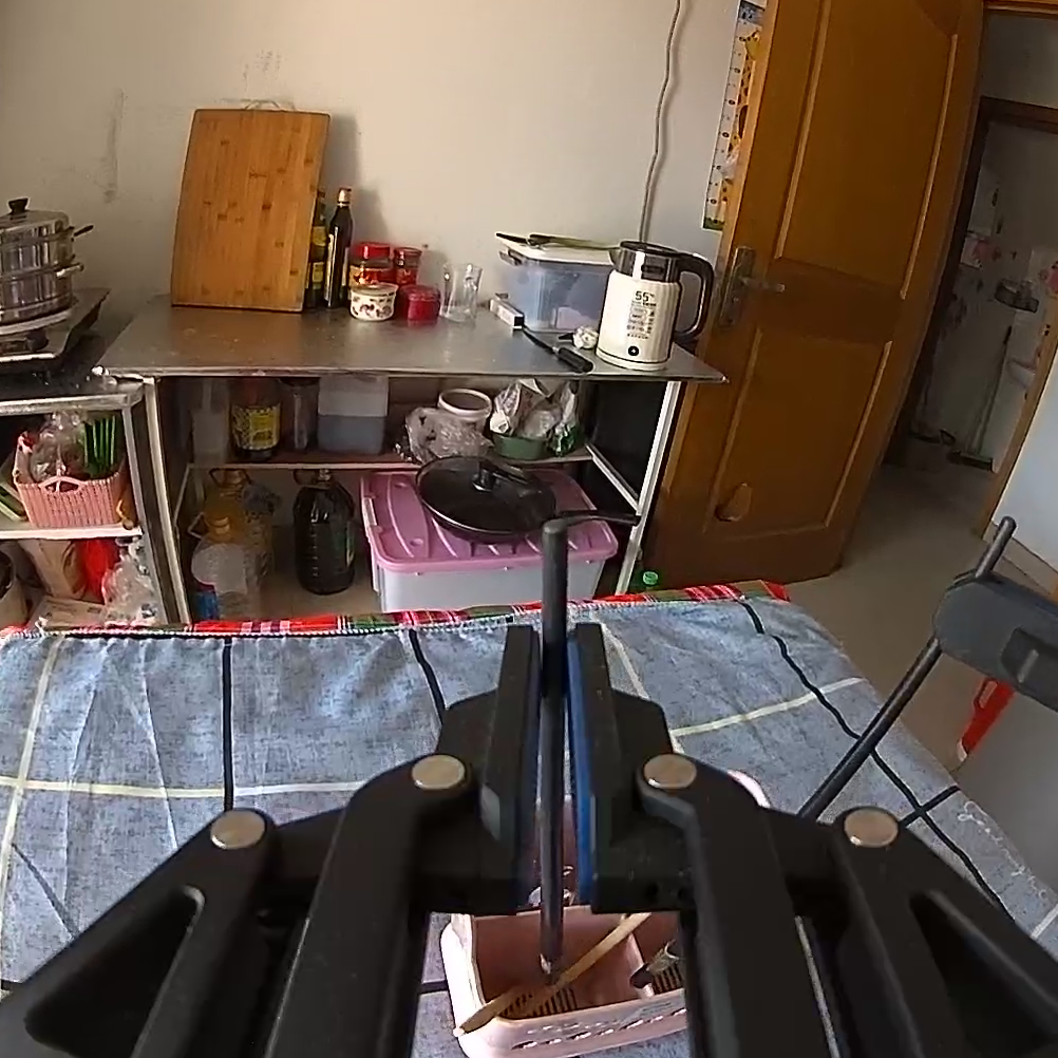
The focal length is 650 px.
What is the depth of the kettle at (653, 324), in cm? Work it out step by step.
Physical span ≈ 23.6 cm
Edges: (647, 367), (665, 247)
Span in pixels = √((665 − 647)² + (367 − 247)²) = 121 px
Depth = focal length × physical span ÷ span in pixels = 650 × 23.6 ÷ 121 = 126.8 cm
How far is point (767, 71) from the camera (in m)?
1.116
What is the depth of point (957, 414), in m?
3.275
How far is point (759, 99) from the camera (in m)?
1.145
